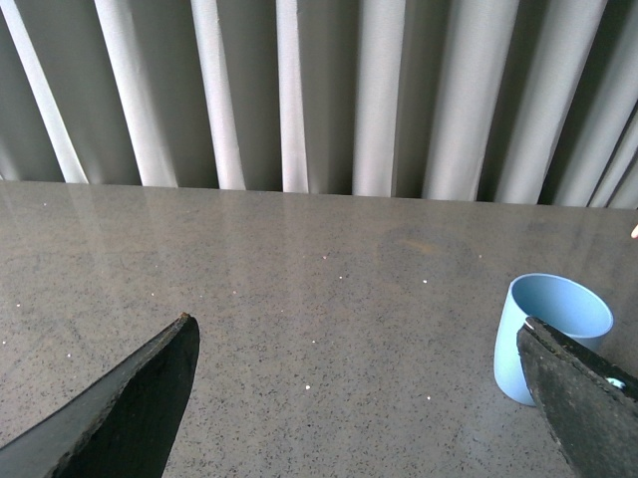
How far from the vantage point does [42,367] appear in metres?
0.392

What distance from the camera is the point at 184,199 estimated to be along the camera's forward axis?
2.384 feet

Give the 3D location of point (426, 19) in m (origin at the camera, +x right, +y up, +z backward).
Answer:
(0.158, 0.330, -0.578)

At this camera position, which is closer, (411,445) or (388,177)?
(411,445)

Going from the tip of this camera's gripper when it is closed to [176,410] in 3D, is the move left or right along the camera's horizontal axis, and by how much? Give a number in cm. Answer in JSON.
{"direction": "left", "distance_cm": 4.1}

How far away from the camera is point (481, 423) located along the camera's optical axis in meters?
0.345

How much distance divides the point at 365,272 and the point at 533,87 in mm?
407

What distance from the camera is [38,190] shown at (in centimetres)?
75.6

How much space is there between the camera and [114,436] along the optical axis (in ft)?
0.217

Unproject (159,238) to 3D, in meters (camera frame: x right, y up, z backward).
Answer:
(-0.243, 0.009, -0.609)

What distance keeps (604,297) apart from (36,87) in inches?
35.68

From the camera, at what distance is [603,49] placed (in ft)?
1.930

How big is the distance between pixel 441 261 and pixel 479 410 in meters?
0.242

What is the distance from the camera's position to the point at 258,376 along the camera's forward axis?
1.264ft

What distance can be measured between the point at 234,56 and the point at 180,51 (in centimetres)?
10.5

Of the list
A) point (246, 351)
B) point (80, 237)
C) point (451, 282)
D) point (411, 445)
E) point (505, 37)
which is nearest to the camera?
point (411, 445)

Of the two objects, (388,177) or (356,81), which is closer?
(356,81)

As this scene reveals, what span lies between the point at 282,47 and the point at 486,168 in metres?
0.421

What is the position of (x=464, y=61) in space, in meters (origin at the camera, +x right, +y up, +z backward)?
(0.220, 0.277, -0.597)

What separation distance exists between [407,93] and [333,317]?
38.6 cm

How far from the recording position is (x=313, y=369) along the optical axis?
393mm

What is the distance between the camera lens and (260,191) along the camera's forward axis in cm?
75.5

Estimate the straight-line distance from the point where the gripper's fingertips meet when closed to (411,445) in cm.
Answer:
27.7

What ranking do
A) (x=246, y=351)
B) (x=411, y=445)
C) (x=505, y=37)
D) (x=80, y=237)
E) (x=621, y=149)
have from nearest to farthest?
1. (x=411, y=445)
2. (x=246, y=351)
3. (x=505, y=37)
4. (x=80, y=237)
5. (x=621, y=149)

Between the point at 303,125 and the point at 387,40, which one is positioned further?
the point at 303,125

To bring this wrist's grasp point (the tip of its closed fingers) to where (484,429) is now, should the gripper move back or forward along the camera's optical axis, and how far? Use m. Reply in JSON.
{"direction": "forward", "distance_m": 0.239}

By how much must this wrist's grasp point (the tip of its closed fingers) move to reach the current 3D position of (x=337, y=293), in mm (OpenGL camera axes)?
(15, -39, -395)
